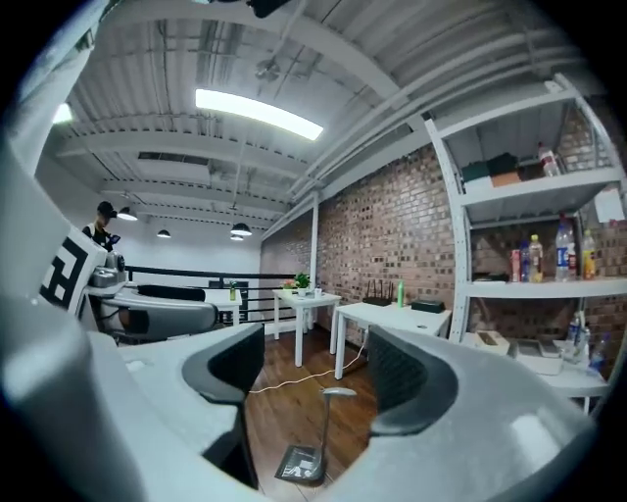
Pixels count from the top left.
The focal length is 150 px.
In this picture, how far from the camera is the point at (x=239, y=170)?
A. 1.07 m B. 2.04 m
B. 2.04 m
In this picture, how far from the camera is the point at (x=316, y=216)?
A. 1.21 m B. 2.64 m C. 0.55 m
B. 2.64 m
In this picture, how far from the camera is the point at (x=296, y=148)?
A. 2.09 m B. 10.08 m C. 4.59 m
A. 2.09 m
In this picture, how far from the camera is the point at (x=296, y=211)?
A. 1.92 m B. 3.70 m
B. 3.70 m
